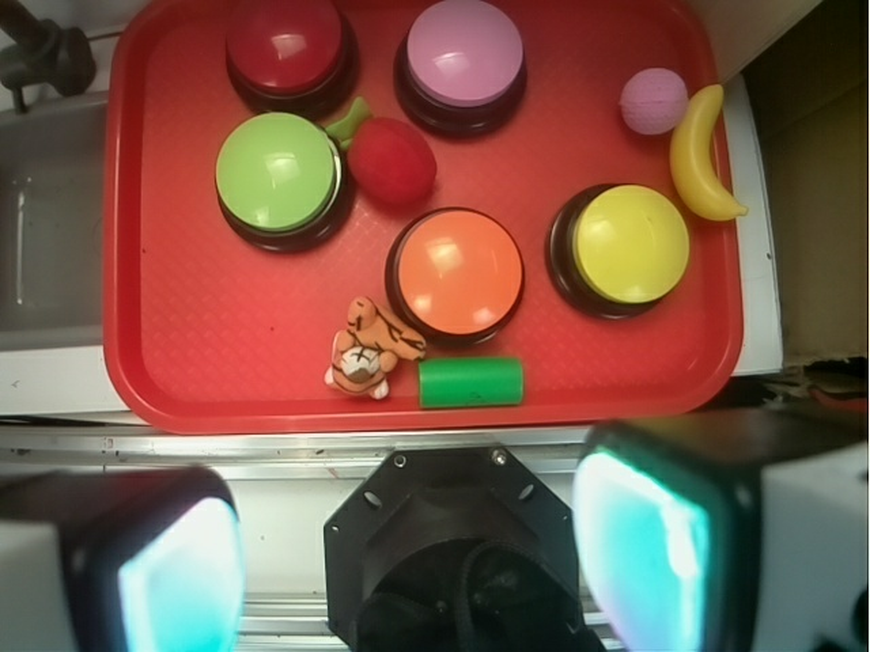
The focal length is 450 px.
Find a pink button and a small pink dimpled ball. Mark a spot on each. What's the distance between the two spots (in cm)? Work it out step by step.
Pink button: at (465, 56), depth ≈ 26.5 cm
Small pink dimpled ball: at (654, 101), depth ≈ 27.0 cm
Gap across the image ≈ 12.2 cm
Depth gap = 27.0 - 26.5 = 0.5 cm
Straight-line distance = √(gap across the image² + depth gap²) = √(12.2² + 0.5²) = 12.2 cm
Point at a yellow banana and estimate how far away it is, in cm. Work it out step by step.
Position in the image: (702, 152)
Edges: (691, 98), (714, 220)
Apparent span = √((714 - 691)² + (220 - 98)²) = 124 px
Actual span ≈ 8.0 cm
Depth = focal length × actual span / apparent span = 450 × 8.0 / 124 = 29.0 cm
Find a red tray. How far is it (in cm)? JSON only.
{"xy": [176, 353], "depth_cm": 28.9}
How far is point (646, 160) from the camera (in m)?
0.30
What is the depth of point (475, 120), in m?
0.28
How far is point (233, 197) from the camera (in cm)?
26.2
